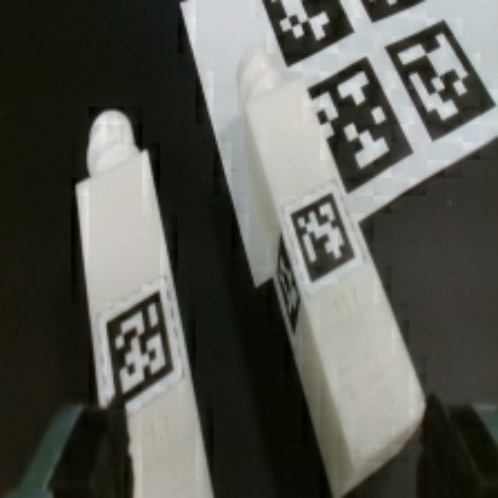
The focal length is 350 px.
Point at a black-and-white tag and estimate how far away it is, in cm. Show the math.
Location: (141, 354)
Opposite edges: (102, 352), (177, 341)
Span in pixels = √((177 − 102)² + (352 − 341)²) = 76 px
Actual span ≈ 2.6 cm
Distance = focal length × actual span ÷ span in pixels = 350 × 2.6 ÷ 76 = 12.0 cm
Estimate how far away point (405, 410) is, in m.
0.120
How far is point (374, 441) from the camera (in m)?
0.117
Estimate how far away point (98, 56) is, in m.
0.215
